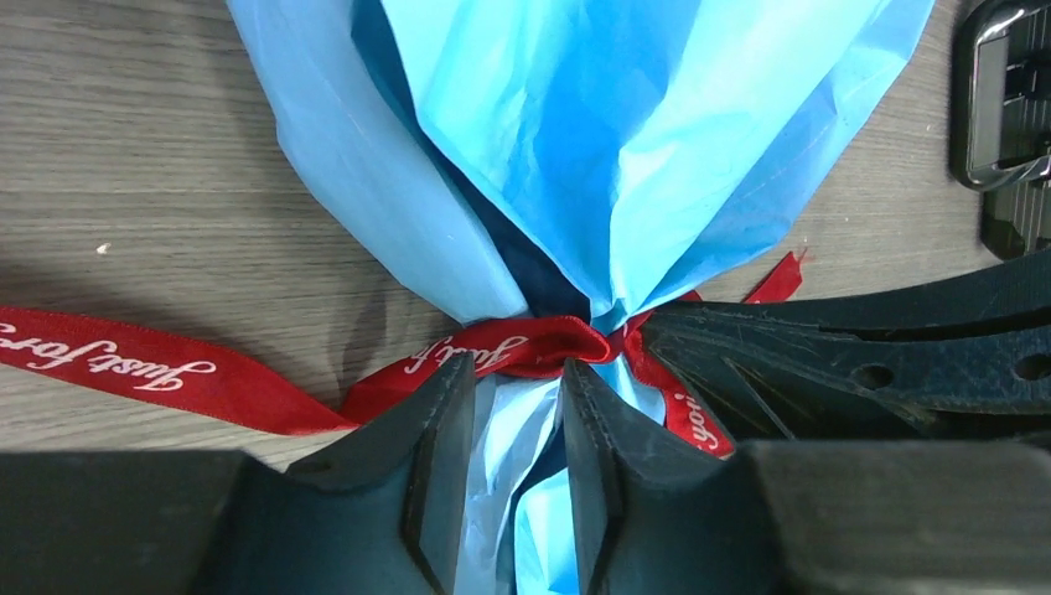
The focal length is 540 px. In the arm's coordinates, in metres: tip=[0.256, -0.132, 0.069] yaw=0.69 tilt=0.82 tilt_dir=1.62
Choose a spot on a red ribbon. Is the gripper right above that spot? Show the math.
Red ribbon: pixel (151, 366)
Where the gripper would land: (504, 359)
Offset right in the picture ≈ -0.085 m
Offset up in the picture ≈ -0.001 m
Picture right, in the arm's axes = (cos(yaw), sin(yaw)) = (cos(0.69), sin(0.69)) = (0.771, 0.637)
Picture up, in the arm's axes = (-sin(yaw), cos(yaw)) = (-0.637, 0.771)
Move = offset right × picture right + offset up × picture up = -0.085 × (0.771, 0.637) + (-0.001) × (-0.637, 0.771) = (-0.065, -0.055) m
New position = tip + move = (0.256, -0.132) + (-0.065, -0.055) = (0.191, -0.187) m
Distance to move = √((-0.065)² + (-0.055)²) = 0.085 m
Lined up (within 0.02 m)? 0.085 ≥ 0.02, so no
